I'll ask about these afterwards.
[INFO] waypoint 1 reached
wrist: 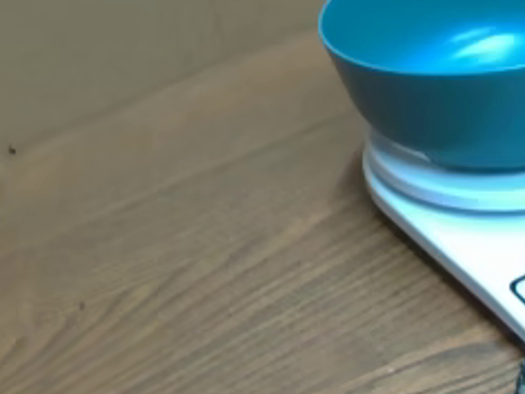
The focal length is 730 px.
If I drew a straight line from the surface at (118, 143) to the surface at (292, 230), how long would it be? That's roughly 20.1 centimeters.
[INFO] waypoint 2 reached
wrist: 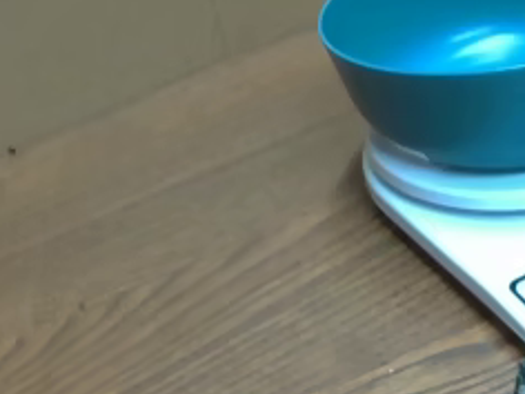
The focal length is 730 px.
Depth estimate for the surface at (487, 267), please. It's about 31.5 centimeters away.
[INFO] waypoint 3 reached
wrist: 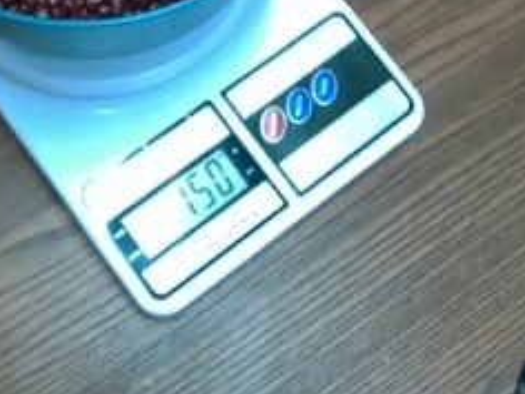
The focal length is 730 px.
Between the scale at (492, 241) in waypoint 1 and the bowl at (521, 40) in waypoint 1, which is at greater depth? That would be the bowl.
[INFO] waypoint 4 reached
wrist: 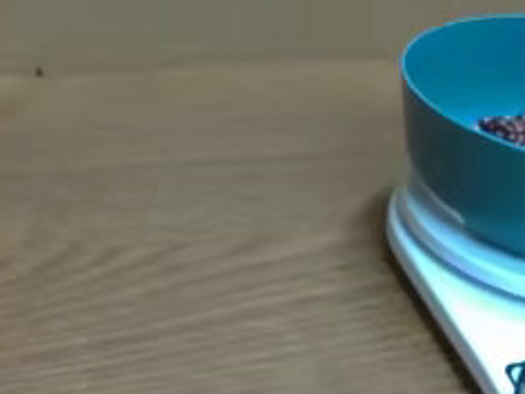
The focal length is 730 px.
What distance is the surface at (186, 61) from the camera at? 61.2 centimeters, roughly.
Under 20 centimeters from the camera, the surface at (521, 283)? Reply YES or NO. NO
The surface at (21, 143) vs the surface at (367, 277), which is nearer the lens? The surface at (367, 277) sits closer.
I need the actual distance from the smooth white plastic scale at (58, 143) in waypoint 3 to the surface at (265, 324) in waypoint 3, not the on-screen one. 11.4 centimeters
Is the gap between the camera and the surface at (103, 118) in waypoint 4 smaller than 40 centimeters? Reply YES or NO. NO
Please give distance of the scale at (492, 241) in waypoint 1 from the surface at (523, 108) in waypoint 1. About 6.2 centimeters.
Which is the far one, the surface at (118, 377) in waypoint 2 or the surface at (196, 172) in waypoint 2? That would be the surface at (196, 172) in waypoint 2.
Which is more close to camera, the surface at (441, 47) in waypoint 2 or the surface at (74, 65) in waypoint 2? The surface at (441, 47) in waypoint 2 is closer.
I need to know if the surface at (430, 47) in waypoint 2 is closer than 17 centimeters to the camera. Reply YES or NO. NO
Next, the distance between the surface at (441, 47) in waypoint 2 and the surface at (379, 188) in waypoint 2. Best guess: 10.1 centimeters.
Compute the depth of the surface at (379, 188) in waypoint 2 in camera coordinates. Roughly 37.9 centimeters from the viewpoint.
